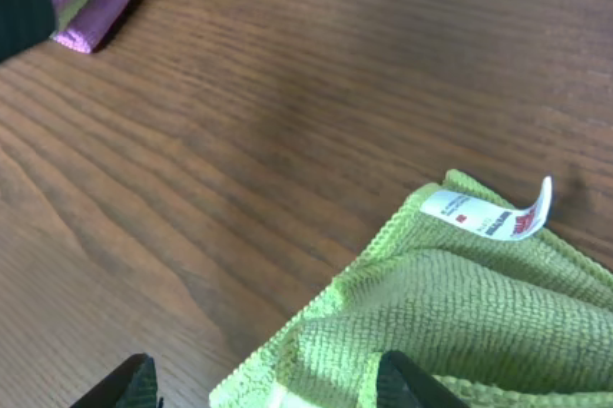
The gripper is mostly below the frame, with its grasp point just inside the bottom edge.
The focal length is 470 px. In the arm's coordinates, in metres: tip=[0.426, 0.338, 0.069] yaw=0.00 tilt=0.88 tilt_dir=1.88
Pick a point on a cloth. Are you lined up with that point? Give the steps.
Cloth: pixel (566, 355)
Where the gripper would land if lowered straight down: (309, 395)
Gap right in the image ~ 0.063 m
Gap up in the image ~ 0.007 m
Image right, in the arm's axes = (cos(yaw), sin(yaw)) = (cos(0.00), sin(0.00)) = (1.000, 0.000)
Image up, in the arm's axes = (-sin(yaw), cos(yaw)) = (0.000, 1.000)
Move = gap right * image right + gap up * image up = 0.063 * (1.000, 0.000) + 0.007 * (0.000, 1.000) = (0.063, 0.007) m
Target = tip + move = (0.426, 0.338) + (0.063, 0.007) = (0.489, 0.345) m
Distance to move = sqrt(0.063**2 + 0.007**2) = 0.063 m
Lined up (within 0.02 m)? 0.063 >= 0.02, so no
